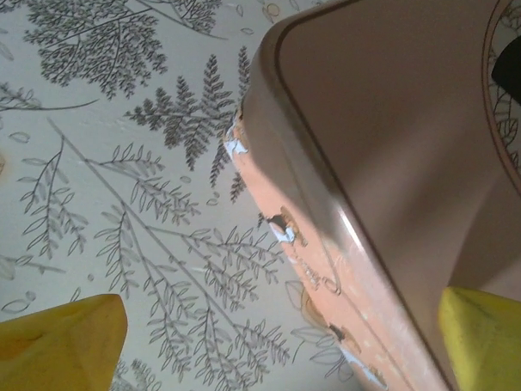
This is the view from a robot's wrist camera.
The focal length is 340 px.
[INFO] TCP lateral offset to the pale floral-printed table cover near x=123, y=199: 71 mm to the left
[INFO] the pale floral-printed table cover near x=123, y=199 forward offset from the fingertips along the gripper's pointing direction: 65 mm
